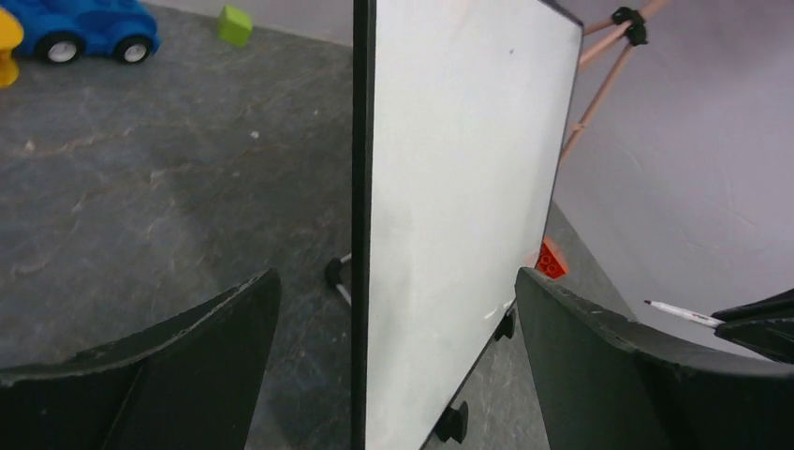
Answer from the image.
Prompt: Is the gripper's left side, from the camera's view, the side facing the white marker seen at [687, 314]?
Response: no

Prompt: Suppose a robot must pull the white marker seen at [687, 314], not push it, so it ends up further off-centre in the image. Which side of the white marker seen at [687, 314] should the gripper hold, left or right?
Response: right

